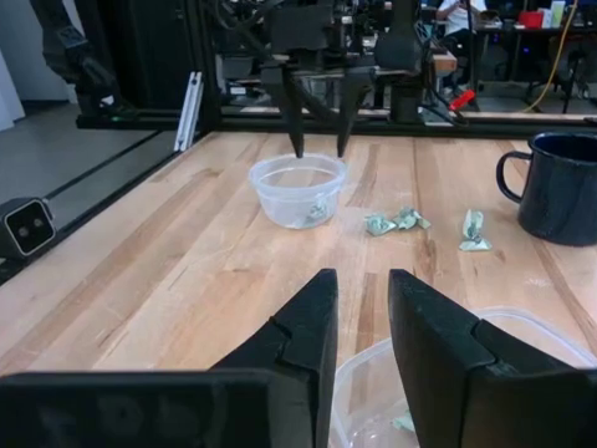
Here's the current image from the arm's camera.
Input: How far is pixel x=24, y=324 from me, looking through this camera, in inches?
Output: 13.6 inches
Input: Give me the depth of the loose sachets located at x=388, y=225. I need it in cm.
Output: 43.6 centimeters
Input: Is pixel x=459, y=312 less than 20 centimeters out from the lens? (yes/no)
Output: yes
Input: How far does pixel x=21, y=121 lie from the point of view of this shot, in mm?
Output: 3926 millimeters
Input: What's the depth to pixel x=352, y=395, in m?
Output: 0.263 meters
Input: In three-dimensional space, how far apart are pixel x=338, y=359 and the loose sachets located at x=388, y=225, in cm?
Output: 18.7 centimeters
